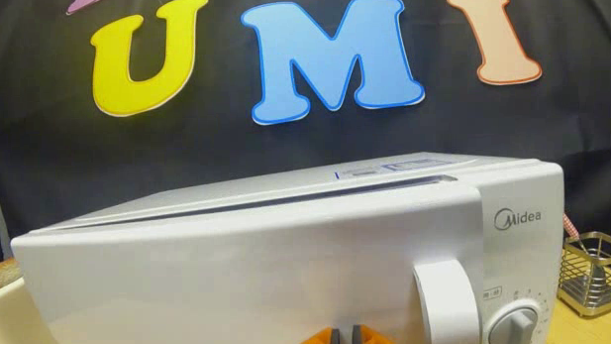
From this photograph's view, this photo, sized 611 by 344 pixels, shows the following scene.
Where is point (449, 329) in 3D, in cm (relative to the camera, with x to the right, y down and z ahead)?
(5.7, 7.3, 10.7)

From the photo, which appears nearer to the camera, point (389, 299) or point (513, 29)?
point (389, 299)

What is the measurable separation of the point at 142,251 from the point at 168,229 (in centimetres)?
2.1

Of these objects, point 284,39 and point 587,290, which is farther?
point 284,39

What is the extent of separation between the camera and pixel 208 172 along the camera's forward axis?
61.5 centimetres

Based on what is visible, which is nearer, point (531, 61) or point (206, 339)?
point (206, 339)

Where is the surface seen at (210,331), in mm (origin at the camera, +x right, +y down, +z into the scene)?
(-52, 91, 142)

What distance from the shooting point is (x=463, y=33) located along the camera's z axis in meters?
0.579

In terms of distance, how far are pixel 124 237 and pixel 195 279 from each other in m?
0.046

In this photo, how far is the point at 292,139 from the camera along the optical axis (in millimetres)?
609

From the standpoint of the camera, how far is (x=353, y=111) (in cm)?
60.2

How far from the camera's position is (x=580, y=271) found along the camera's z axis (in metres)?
0.287

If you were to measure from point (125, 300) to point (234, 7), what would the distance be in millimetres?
690

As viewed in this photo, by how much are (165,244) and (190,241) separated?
14mm

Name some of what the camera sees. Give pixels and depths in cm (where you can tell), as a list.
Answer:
- white microwave (261, 280): 13.8 cm
- wire-mesh holder (594, 272)
- cream toaster (4, 328)

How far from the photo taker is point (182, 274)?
0.465 ft

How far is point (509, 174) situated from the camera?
0.143 meters

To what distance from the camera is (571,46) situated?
50.6 centimetres
